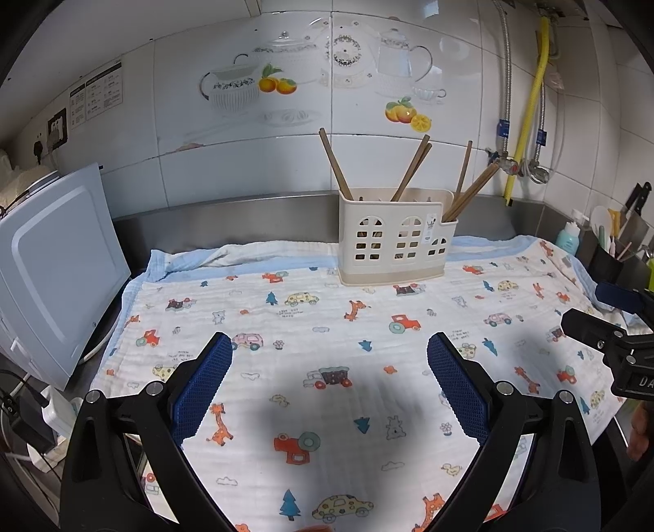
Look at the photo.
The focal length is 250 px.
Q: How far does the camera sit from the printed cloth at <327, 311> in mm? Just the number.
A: 354
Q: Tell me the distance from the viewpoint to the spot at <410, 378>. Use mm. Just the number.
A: 260
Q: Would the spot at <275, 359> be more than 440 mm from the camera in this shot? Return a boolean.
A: false
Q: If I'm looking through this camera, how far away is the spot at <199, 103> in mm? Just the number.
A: 333
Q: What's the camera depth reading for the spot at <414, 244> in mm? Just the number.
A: 375
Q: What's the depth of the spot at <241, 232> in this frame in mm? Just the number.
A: 453
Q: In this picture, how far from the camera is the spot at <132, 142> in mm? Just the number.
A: 334
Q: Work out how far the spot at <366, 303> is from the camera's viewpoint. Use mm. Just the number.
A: 370
